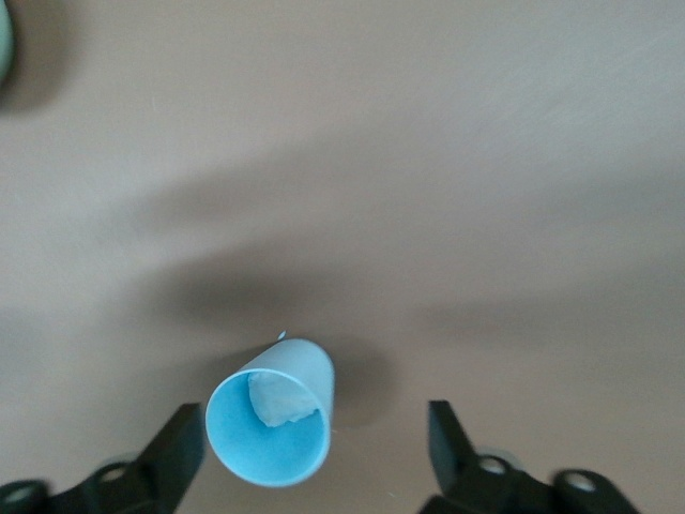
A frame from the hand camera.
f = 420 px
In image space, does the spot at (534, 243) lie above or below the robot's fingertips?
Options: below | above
above
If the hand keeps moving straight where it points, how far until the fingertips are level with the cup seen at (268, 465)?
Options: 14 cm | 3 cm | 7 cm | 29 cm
7 cm
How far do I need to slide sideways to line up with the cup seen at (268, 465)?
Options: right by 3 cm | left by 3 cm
left by 3 cm
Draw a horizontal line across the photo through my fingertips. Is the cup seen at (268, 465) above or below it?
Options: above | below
below
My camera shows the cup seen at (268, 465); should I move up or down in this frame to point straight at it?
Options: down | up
down
